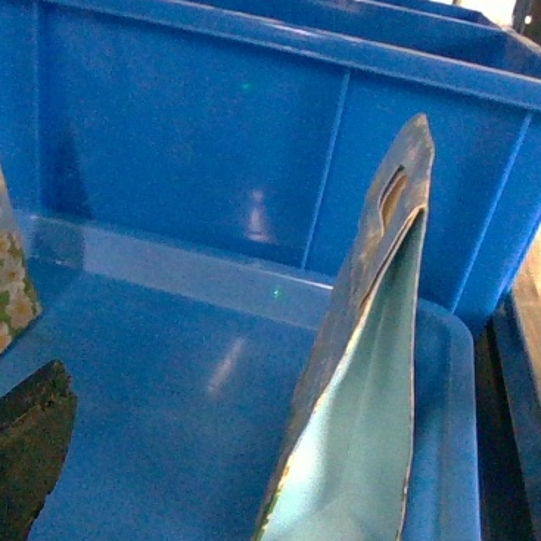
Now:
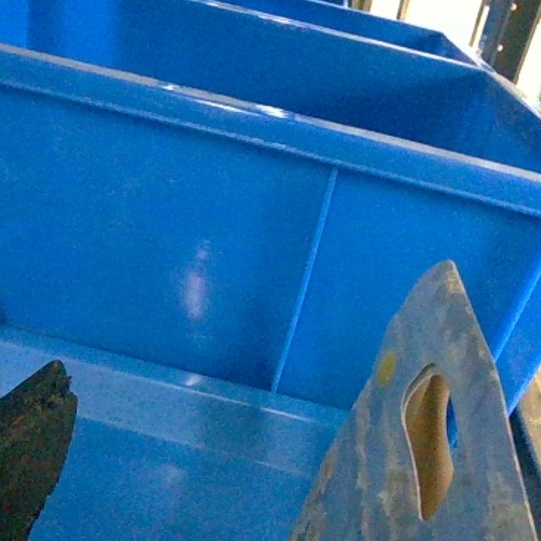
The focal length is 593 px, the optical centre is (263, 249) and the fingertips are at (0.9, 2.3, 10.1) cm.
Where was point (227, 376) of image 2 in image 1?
[264, 256]
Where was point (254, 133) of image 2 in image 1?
[285, 42]
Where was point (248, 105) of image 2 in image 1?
[281, 22]
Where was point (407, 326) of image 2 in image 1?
[389, 157]
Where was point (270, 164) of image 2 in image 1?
[298, 69]
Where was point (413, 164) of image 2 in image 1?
[411, 65]
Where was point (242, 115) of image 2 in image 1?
[276, 29]
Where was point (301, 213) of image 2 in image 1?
[322, 109]
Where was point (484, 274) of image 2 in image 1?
[471, 159]
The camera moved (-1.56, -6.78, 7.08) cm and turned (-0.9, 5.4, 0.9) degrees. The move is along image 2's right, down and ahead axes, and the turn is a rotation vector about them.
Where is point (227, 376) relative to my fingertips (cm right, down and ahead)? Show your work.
Match in image 1: (264, 256)
Lens distortion: small
With the camera's turn undone = (264, 256) rotated by (0.9, -5.4, -0.9) degrees = (208, 247)
Shift in y = 247 - 376 = -129 px
Pixels from centre = 247 - 249 = -2 px
Depth = (focal length * move down - pixels from centre * move ahead) / shift = (593 * (-6.78) - (-2) * 7.08) / (-129) = (-4020.54 - (-14.16)) / (-129) = -4006.38 / (-129) = 31.1 cm
Right of the camera = (x - centre x) * depth / focal length = (227 - 263) * 31.1 / 593 = -1.9 cm
Down from the camera = (y - centre y) * depth / focal length = (376 - 249) * 31.1 / 593 = 6.7 cm
From the fingertips = (right, down, depth) - fingertips = (-1.9, 6.7, 31.1) - (0.9, 2.3, 10.1) = (-2.8, 4.4, 21.0) cm
Between the fingers? no
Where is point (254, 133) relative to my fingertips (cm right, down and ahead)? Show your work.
Match in image 1: (285, 42)
Lens distortion: small
With the camera's turn undone = (285, 42) rotated by (0.9, -5.4, -0.9) degrees = (226, 31)
Shift in y = 31 - 133 = -102 px
Pixels from centre = 31 - 249 = -218 px
Depth = (focal length * move down - pixels from centre * move ahead) / shift = (593 * (-6.78) - (-218) * 7.08) / (-102) = (-4020.54 - (-1543.44)) / (-102) = -2477.1 / (-102) = 24.3 cm
Right of the camera = (x - centre x) * depth / focal length = (254 - 263) * 24.3 / 593 = -0.4 cm
Down from the camera = (y - centre y) * depth / focal length = (133 - 249) * 24.3 / 593 = -4.8 cm
From the fingertips = (right, down, depth) - fingertips = (-0.4, -4.8, 24.3) - (0.9, 2.3, 10.1) = (-1.3, -7.1, 14.2) cm
Between the fingers? no
